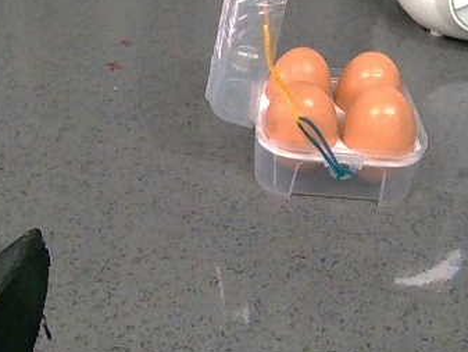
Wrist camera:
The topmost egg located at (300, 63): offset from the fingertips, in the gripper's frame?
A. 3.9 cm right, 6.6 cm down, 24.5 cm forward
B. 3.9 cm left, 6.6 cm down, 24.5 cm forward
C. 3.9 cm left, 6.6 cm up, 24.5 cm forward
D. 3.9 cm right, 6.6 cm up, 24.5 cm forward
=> A. 3.9 cm right, 6.6 cm down, 24.5 cm forward
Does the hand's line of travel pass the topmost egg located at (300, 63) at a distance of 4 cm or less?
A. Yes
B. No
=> B. No
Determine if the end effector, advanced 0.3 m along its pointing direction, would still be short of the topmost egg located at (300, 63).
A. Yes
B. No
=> B. No
